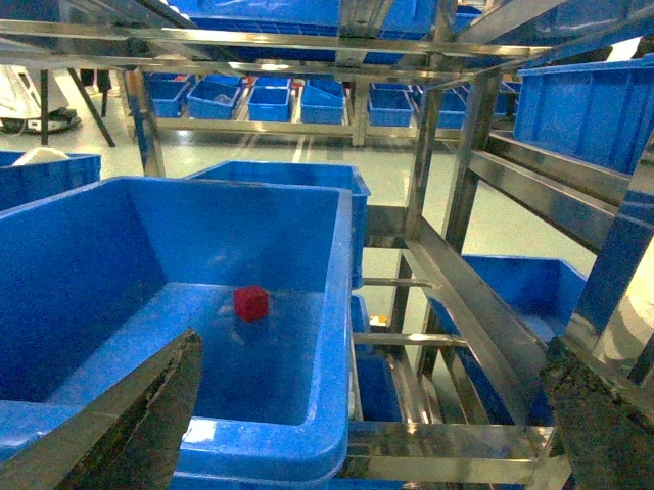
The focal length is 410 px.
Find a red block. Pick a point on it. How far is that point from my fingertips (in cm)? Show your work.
Where the fingertips would meet: pixel (373, 348), depth ≈ 10.1 cm
Red block: pixel (250, 300), depth ≈ 55.9 cm
Ahead = object depth - fingertip depth = 55.9 - 10.1 = 45.8 cm
Right of the fingertips ≈ -12.6 cm
Down from the fingertips ≈ 3.9 cm
Straight-line distance = √(ahead² + right² + down²) = √(45.8² + (-12.6)² + 3.9²) = 47.7 cm
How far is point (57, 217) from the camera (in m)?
0.480
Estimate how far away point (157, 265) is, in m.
0.651
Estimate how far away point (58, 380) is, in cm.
43.8
